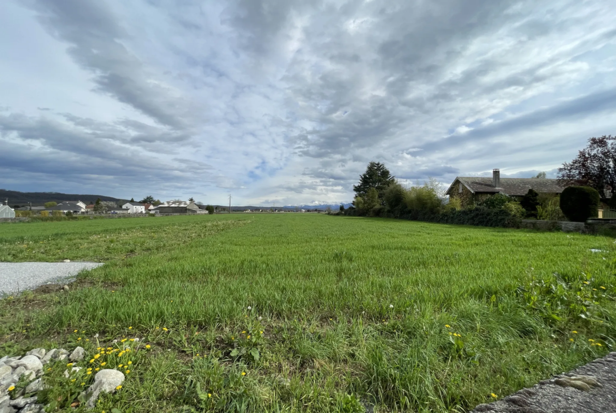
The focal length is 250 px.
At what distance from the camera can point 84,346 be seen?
8.61 feet

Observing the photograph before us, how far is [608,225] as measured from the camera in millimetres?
11547

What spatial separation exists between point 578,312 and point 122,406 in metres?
5.07

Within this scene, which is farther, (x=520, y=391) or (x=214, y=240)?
(x=214, y=240)

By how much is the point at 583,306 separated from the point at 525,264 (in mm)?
2795

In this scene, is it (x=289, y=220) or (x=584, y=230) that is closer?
(x=584, y=230)

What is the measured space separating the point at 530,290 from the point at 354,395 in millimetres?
3609

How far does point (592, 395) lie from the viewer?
1.78 meters

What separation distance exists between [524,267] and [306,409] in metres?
5.91

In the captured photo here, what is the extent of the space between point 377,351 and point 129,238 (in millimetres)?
16509

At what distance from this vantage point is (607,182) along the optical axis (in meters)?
19.2

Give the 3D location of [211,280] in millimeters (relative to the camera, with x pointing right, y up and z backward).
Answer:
(-2050, -1564, -5301)

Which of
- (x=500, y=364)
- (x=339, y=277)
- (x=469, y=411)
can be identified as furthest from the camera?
(x=339, y=277)

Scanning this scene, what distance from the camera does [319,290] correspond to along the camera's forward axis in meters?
4.30

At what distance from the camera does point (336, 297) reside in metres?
4.01

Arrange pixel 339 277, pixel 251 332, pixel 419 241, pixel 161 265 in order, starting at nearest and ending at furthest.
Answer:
pixel 251 332 → pixel 339 277 → pixel 161 265 → pixel 419 241

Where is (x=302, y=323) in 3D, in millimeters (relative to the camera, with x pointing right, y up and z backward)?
(-64, -1503, -3199)

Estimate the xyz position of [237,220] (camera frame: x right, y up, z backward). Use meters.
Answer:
(-11.87, -2.38, -41.88)

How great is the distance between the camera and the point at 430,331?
279cm

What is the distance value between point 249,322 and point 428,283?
10.7ft

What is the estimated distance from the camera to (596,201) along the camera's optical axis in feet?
45.0

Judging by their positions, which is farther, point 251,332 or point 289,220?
point 289,220

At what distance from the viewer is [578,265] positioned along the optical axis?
5.23m
